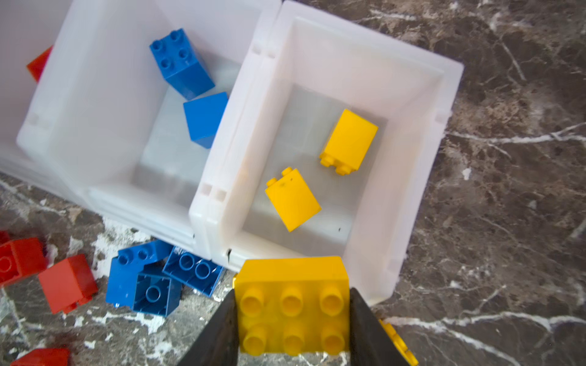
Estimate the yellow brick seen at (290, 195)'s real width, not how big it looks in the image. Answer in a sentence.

I'd estimate 0.031 metres.

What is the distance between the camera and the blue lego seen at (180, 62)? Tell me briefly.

About 0.169 metres.

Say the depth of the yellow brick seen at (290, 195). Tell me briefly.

Looks like 0.169 metres.

